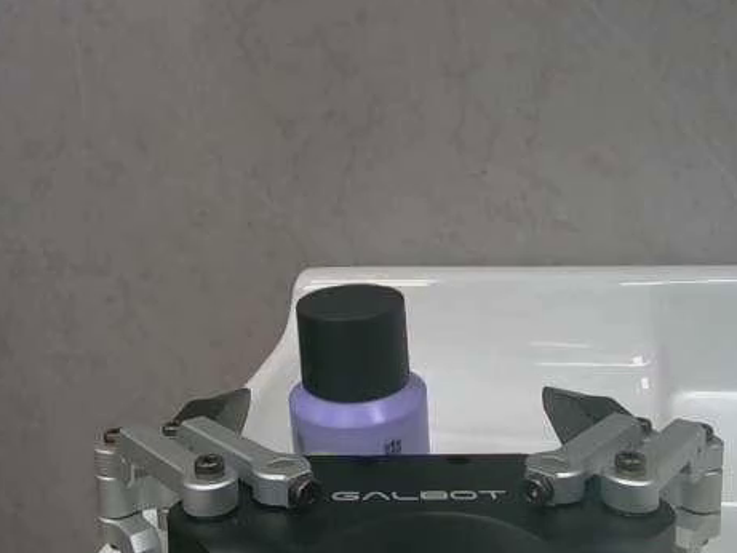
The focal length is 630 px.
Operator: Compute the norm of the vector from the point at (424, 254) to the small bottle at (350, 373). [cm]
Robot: Approximately 21.8 cm.
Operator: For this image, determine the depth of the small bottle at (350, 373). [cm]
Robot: Approximately 18.3 cm.
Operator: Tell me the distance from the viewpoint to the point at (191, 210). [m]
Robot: Approximately 0.420 m.
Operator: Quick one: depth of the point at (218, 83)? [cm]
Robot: Approximately 38.8 cm.
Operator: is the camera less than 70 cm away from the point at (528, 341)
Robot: Yes.
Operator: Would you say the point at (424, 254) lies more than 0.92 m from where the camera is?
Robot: No.
